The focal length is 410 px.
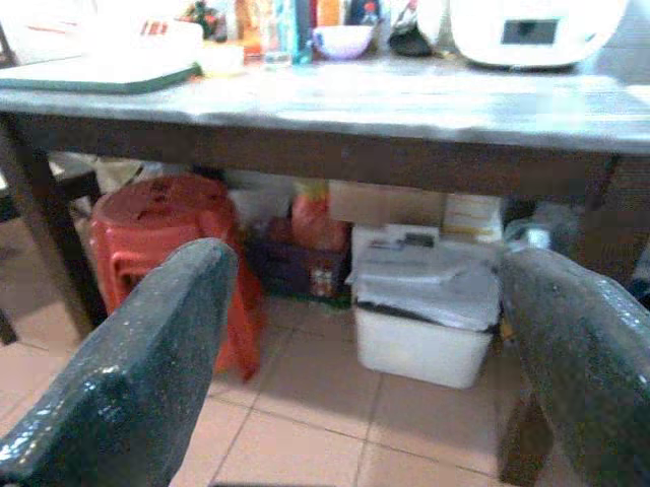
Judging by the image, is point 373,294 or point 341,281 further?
point 341,281

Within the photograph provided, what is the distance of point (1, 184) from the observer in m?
1.095

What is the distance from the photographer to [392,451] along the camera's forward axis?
878mm

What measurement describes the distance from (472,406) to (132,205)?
0.899 meters

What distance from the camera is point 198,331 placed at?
0.250 feet

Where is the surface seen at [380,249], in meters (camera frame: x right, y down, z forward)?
(0.140, 0.029, 1.043)

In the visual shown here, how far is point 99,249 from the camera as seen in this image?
2.802ft

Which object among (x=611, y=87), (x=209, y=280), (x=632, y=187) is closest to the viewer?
(x=209, y=280)

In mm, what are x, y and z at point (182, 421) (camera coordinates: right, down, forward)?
(-25, 32, 71)

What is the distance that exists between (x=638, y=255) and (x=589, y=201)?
3.75 inches

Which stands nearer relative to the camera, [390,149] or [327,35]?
[390,149]

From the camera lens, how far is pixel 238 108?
54.3 centimetres

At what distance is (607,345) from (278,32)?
868mm

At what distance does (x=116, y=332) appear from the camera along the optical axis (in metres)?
0.062

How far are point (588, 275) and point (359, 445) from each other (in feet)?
3.043

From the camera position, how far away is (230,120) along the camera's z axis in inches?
20.87

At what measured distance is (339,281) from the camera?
1257 mm

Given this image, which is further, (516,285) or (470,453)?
(470,453)

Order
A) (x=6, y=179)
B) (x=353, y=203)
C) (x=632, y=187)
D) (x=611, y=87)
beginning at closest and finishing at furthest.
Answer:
(x=632, y=187), (x=611, y=87), (x=6, y=179), (x=353, y=203)

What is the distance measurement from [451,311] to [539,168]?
474 millimetres

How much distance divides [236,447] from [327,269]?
539 millimetres

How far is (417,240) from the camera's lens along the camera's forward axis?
1024 millimetres

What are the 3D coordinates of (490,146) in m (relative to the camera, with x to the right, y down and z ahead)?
(0.186, -0.103, 0.462)
